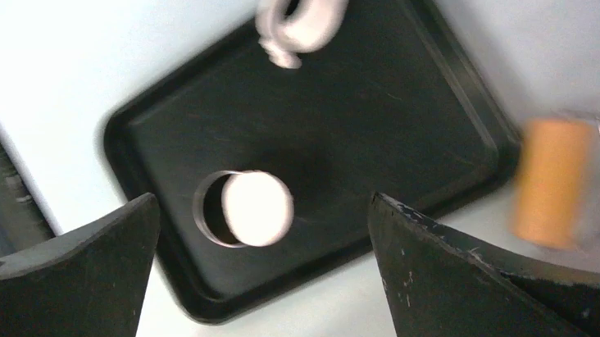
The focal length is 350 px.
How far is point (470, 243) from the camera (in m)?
0.091
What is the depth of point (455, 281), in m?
0.082
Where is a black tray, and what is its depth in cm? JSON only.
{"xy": [380, 120], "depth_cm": 32.2}
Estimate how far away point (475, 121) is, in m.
0.303
